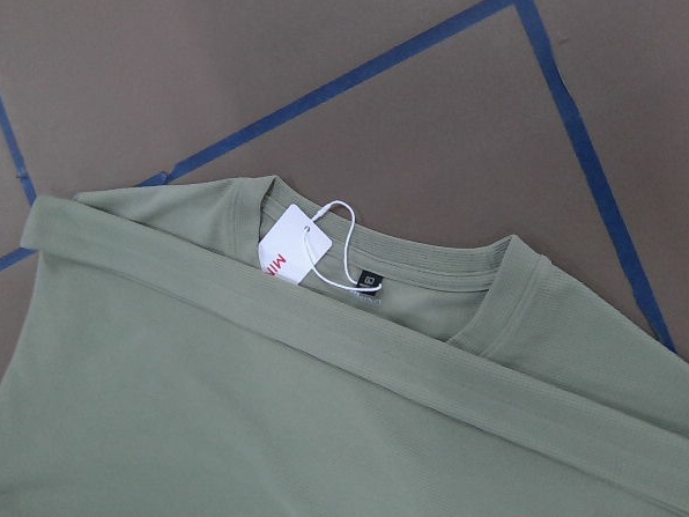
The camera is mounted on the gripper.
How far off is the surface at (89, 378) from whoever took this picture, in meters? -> It's about 0.419 m away.
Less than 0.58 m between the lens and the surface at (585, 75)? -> Yes.
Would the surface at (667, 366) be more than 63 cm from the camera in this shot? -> No.
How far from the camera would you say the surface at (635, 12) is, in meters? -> Roughly 0.289 m from the viewpoint.
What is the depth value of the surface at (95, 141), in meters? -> Somewhere near 0.405 m.
